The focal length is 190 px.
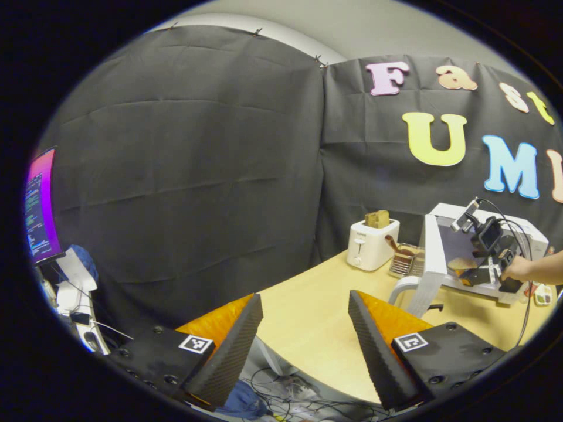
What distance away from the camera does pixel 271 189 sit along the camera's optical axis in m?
0.88

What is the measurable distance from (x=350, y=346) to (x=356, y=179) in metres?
0.92

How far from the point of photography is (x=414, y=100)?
2.159ft

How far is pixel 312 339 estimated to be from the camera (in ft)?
1.05

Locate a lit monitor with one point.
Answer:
[39,205]

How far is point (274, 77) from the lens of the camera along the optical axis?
0.75 m

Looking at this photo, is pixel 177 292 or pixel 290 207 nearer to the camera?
pixel 177 292

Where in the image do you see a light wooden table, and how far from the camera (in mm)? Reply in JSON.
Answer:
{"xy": [310, 317], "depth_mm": 401}

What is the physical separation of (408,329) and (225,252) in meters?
0.80

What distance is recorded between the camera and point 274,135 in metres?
0.84

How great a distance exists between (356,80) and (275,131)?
2.395 feet

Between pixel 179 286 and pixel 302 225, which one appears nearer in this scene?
pixel 179 286

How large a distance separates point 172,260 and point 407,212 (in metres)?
1.12

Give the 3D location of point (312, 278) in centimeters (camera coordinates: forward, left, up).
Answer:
(58.7, -9.9, -26.1)

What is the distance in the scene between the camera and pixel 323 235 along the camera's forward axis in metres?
1.16

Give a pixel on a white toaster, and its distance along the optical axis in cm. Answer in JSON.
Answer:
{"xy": [372, 243], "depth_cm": 57.3}

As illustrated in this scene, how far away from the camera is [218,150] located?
27.58 inches

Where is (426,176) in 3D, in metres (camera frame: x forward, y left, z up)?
(0.713, -0.713, 0.204)

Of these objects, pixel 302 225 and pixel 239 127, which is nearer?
pixel 239 127

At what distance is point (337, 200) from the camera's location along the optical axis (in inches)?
41.00
